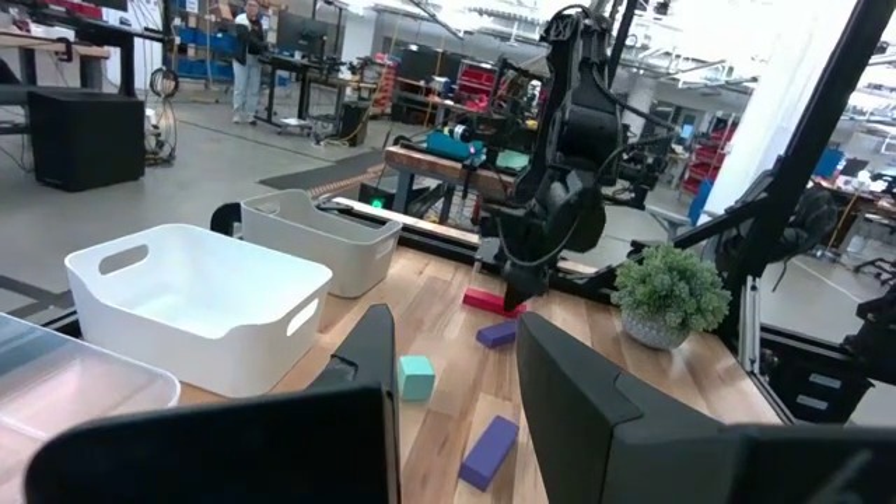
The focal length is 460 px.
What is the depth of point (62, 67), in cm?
343.1
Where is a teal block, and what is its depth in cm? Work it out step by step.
Location: (415, 368)
Edge pixels: (416, 356), (416, 399)
Size in the image = 399 - 356 = 43 px
Physical size ≈ 4.1 cm
Distance = focal length * physical size / size in the image = 460 * 4.1 / 43 = 43.9 cm
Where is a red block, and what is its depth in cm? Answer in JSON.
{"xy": [480, 300], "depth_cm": 65.3}
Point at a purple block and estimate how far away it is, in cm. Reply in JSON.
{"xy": [480, 466], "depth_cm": 35.7}
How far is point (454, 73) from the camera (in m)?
4.412
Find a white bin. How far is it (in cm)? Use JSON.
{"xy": [200, 303], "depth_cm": 49.7}
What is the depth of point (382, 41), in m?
4.491
